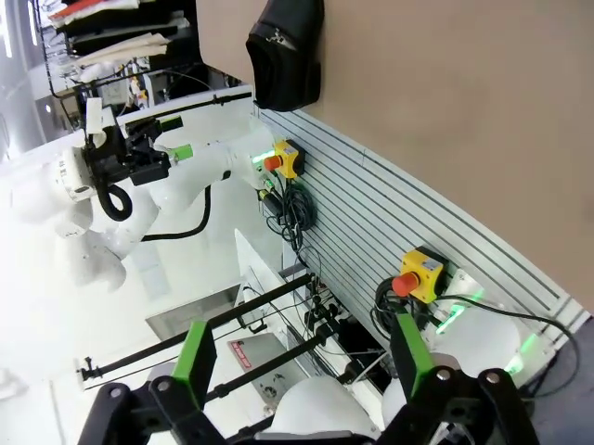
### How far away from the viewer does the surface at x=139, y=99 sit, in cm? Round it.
299 centimetres

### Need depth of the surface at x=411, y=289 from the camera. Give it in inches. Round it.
23 inches

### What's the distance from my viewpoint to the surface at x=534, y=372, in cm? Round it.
45 centimetres

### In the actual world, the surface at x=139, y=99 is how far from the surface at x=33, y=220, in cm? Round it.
307 centimetres

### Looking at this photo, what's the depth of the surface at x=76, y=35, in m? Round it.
1.32 metres

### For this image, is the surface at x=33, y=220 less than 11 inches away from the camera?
no

